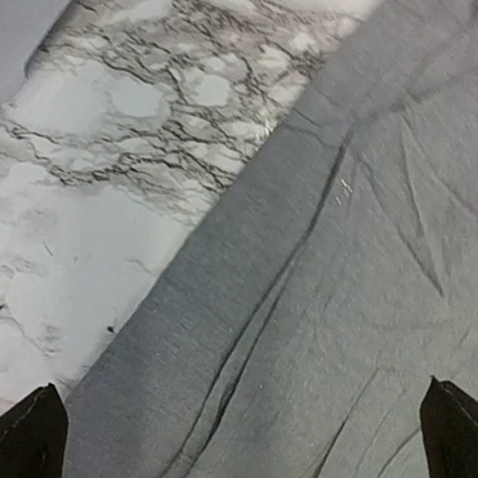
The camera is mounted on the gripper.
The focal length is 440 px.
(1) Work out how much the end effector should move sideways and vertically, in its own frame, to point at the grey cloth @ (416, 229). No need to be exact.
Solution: right 10 centimetres; down 4 centimetres
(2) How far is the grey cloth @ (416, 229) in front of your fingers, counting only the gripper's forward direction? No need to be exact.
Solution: 15 centimetres
